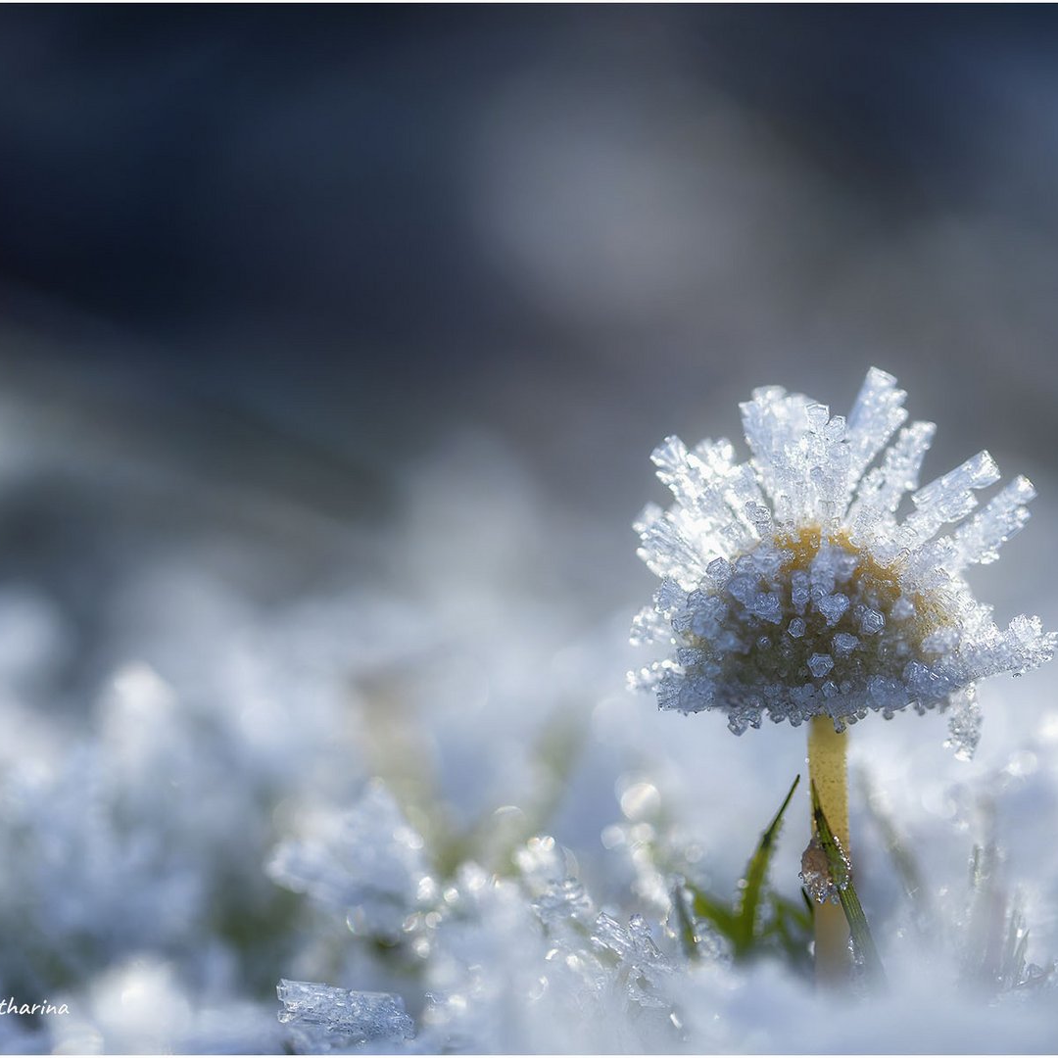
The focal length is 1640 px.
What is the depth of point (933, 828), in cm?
8.8
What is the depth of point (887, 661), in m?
0.066
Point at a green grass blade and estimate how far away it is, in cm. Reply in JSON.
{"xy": [846, 895], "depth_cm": 7.1}
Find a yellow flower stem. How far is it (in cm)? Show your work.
Position in the image: (838, 823)
Endpoints: (829, 719), (832, 977)
Apparent size = sqrt((832 - 829)^2 + (977 - 719)^2) = 258 px
Physical size: about 1.1 cm
Depth = focal length * physical size / apparent size = 1640 * 1.1 / 258 = 7.0 cm
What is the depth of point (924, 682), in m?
0.065
